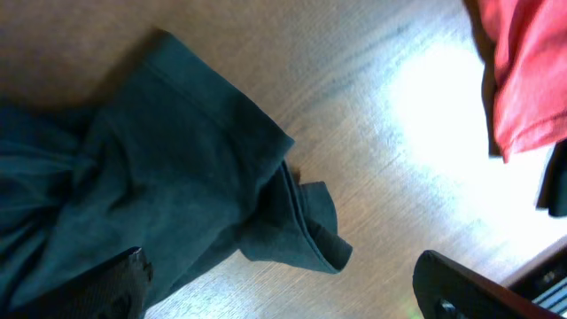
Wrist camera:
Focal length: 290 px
The cloth located at (152, 172) sits 10.1cm from the gripper's fingertips.
